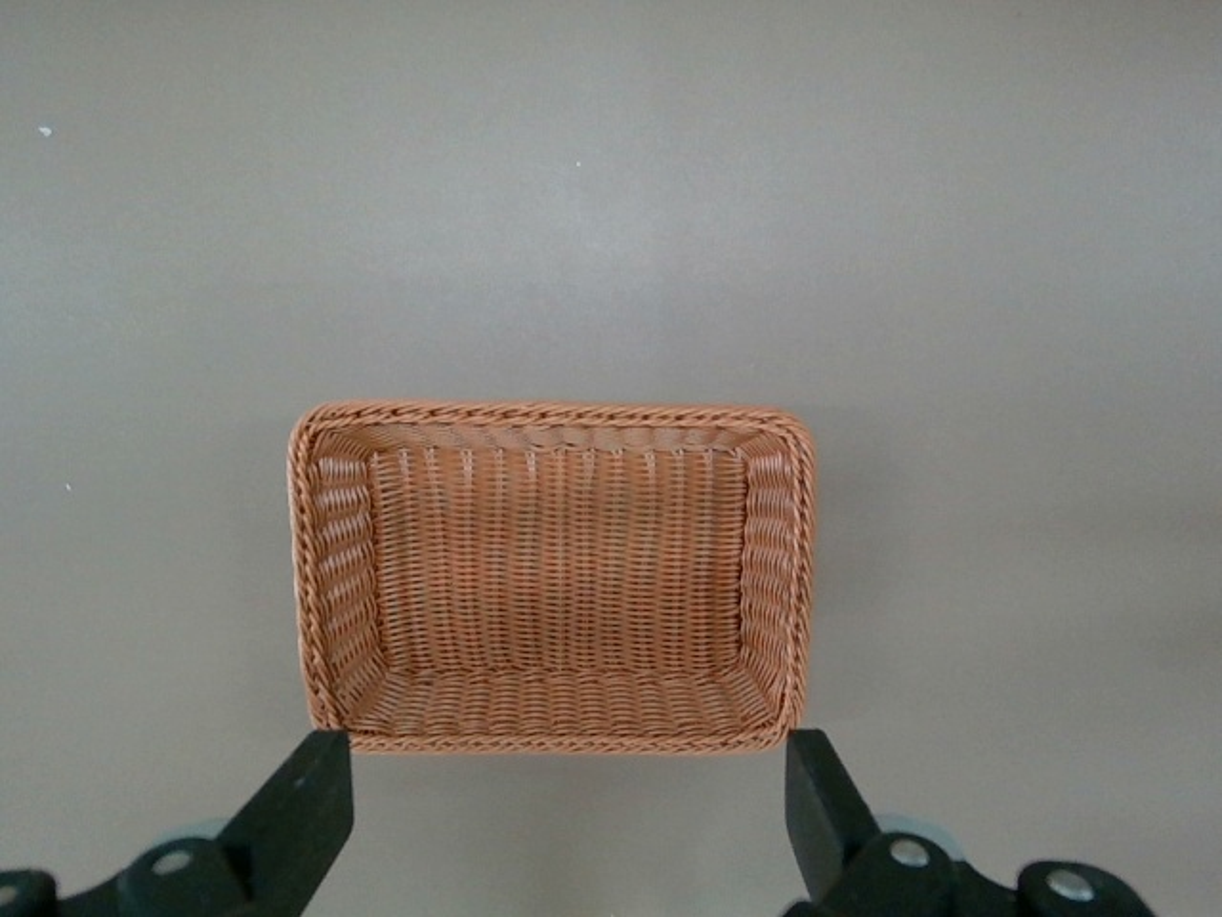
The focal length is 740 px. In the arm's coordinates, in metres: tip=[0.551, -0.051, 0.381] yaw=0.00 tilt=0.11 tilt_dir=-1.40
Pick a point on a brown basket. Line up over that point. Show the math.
Brown basket: at (531, 577)
Spot straight below the gripper: (592, 451)
Error right in the picture ≈ -0.048 m
Error up in the picture ≈ -0.094 m
Picture right, in the arm's axes = (cos(yaw), sin(yaw)) = (cos(0.00), sin(0.00)) = (1.000, 0.000)
Picture up, in the arm's axes = (-sin(yaw), cos(yaw)) = (0.000, 1.000)
Move = error right · picture right + error up · picture up = -0.048 · (1.000, 0.000) + (-0.094) · (0.000, 1.000) = (-0.048, -0.094) m
Target = tip + move = (0.551, -0.051) + (-0.048, -0.094) = (0.503, -0.145) m
Distance to move = √((-0.048)² + (-0.094)²) = 0.106 m
Lined up before the move (within 0.02 m)? 0.106 ≥ 0.02, so no
